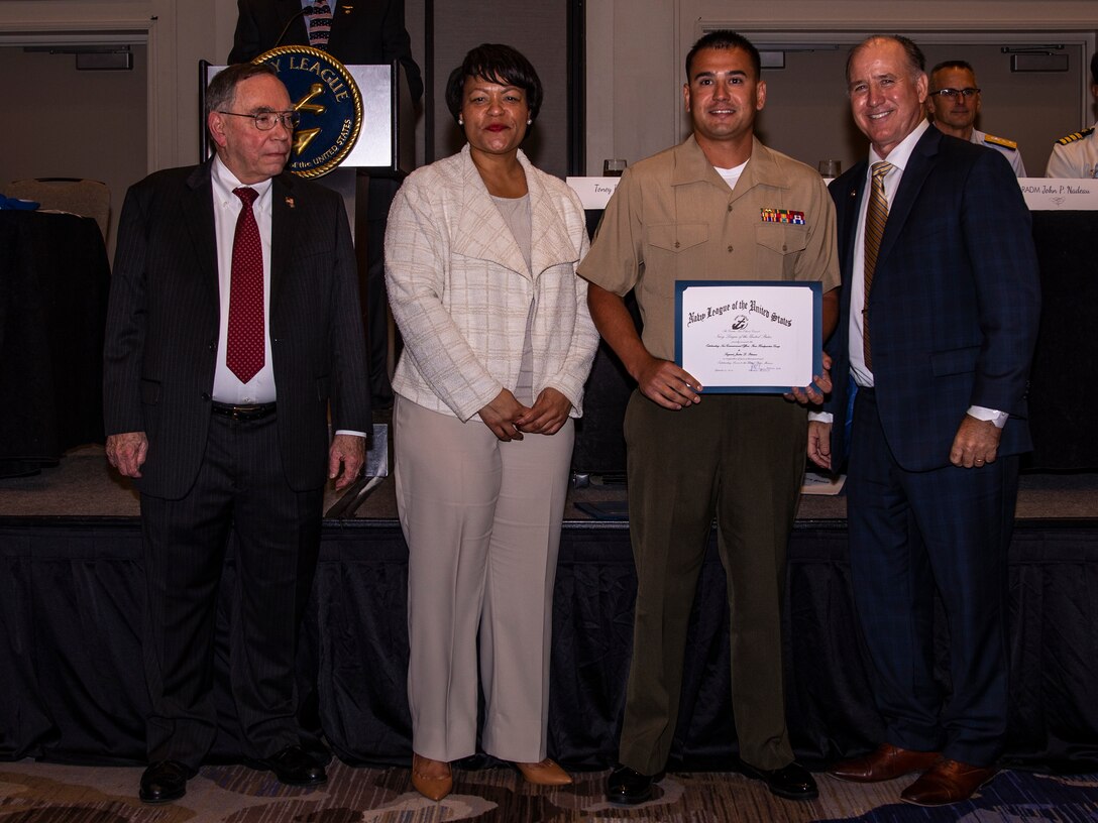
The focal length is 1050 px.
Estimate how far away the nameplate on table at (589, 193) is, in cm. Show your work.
Edges: (565, 181), (619, 181)
Real size ≈ 17.5 cm
Apparent size = 619 - 565 = 54 px
Depth = focal length · real size / apparent size = 1050 · 17.5 / 54 = 340.3 cm
